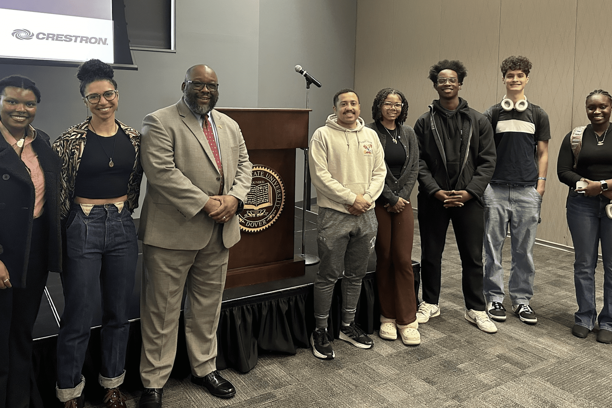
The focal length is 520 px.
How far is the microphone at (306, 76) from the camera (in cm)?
323.0
